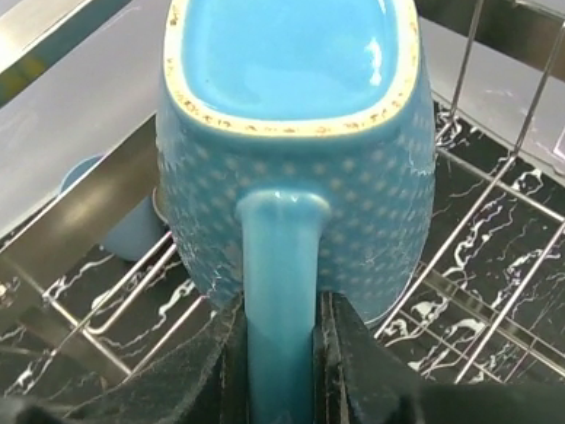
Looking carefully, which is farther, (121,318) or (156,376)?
(121,318)

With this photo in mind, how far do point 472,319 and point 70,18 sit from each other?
45.1cm

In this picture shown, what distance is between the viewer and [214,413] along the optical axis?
0.07m

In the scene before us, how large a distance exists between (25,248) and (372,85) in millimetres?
138

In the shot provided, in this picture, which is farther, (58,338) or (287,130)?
(58,338)

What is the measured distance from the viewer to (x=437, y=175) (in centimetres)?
60.4

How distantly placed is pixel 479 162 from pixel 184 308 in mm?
344

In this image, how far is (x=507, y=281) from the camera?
20.87 inches

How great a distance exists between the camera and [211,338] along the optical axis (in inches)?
4.14

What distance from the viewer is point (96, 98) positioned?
2.226 feet

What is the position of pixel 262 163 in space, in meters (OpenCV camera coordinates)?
(-0.004, -0.009, 0.113)

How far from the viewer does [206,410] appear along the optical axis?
2.81 inches

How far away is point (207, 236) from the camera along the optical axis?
136 mm

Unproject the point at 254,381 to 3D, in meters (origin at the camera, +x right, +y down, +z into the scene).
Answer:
(-0.005, 0.032, 0.109)

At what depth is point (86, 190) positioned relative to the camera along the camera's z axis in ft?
0.69

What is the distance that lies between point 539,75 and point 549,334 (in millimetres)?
246

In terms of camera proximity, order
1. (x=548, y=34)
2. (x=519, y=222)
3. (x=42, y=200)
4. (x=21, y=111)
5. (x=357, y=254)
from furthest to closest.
(x=42, y=200)
(x=21, y=111)
(x=519, y=222)
(x=548, y=34)
(x=357, y=254)

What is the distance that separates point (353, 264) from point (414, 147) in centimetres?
3.2

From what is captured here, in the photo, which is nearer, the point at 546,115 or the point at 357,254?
the point at 357,254

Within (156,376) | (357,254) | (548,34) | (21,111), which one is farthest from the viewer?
(21,111)

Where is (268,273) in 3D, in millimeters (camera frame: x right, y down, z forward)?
(-3, 13, 118)

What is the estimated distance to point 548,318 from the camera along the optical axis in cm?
50.6
